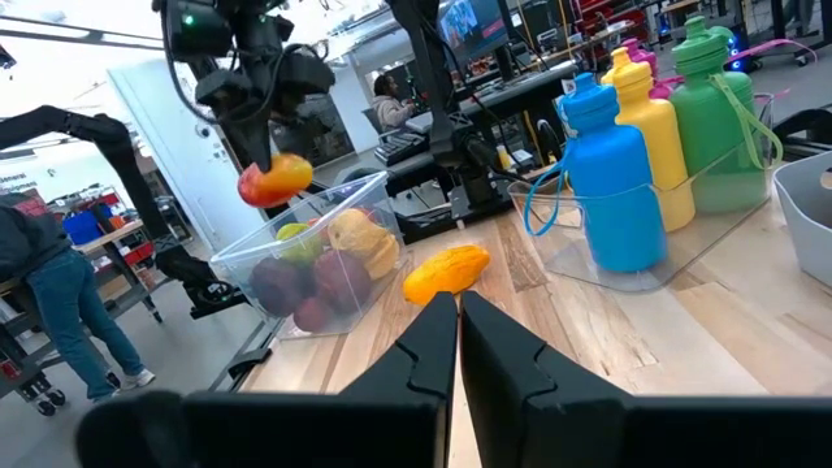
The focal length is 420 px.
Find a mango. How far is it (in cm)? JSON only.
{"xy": [274, 180], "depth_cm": 50.7}
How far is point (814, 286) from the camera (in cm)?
31.9
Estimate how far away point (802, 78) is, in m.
3.492
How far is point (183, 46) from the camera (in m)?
0.473
